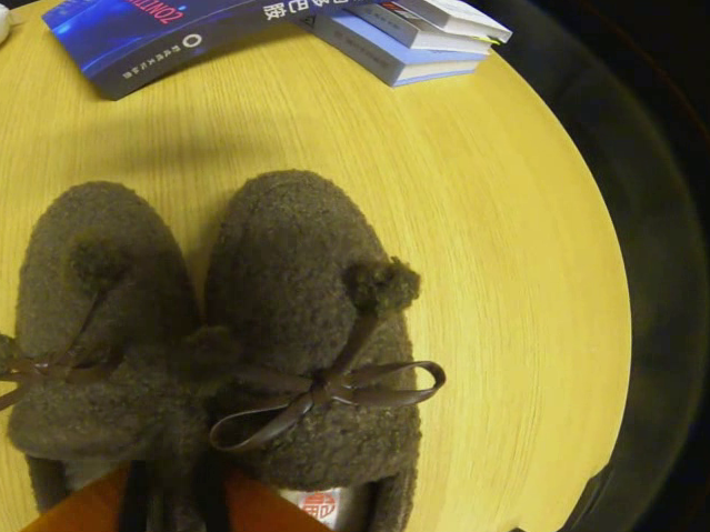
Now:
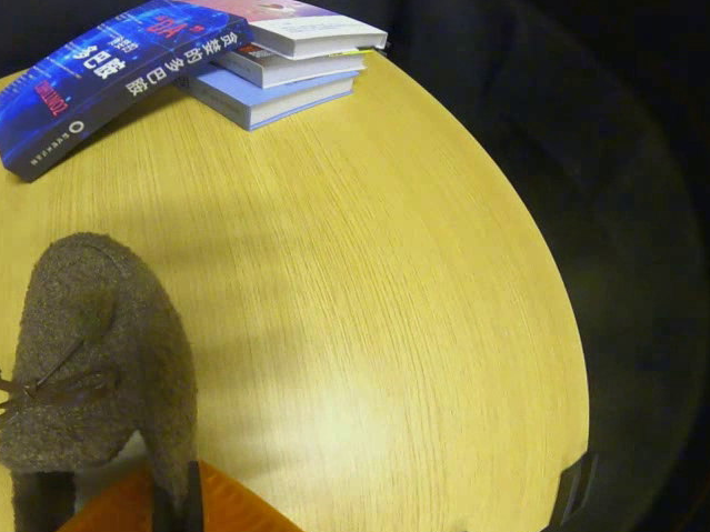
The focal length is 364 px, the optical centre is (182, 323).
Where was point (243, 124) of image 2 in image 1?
[387, 79]
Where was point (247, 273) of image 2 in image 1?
[410, 255]
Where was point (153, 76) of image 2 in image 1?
[295, 5]
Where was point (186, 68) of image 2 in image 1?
[327, 6]
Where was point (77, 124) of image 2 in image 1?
[193, 38]
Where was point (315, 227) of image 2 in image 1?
[470, 212]
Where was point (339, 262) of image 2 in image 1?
[491, 257]
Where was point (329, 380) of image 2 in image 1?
[471, 383]
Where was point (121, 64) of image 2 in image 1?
out of view
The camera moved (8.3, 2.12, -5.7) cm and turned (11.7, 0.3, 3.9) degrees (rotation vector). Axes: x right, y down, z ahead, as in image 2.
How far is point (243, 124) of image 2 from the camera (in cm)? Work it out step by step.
In image 1: (387, 79)
Lens distortion: too large to triangulate
Depth ≈ 27.3 cm
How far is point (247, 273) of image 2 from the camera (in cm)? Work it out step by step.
In image 1: (410, 255)
Lens distortion: too large to triangulate
Depth ≈ 23.8 cm
